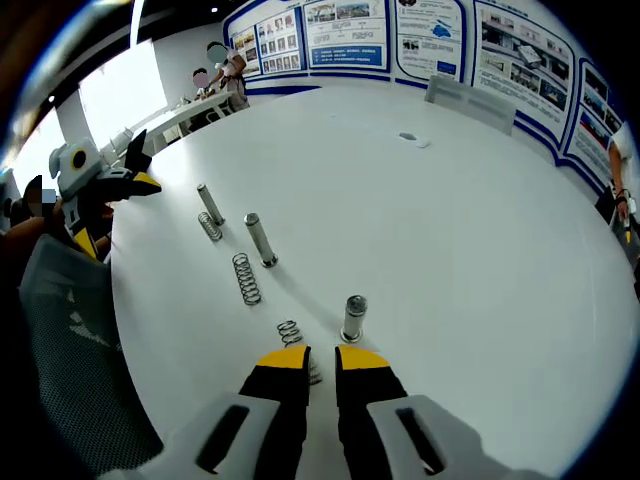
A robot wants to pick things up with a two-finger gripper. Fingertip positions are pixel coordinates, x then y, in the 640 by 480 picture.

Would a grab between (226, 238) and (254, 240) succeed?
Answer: No

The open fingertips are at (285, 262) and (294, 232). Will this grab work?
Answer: No

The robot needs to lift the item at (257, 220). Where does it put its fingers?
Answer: [[243, 250], [278, 235]]

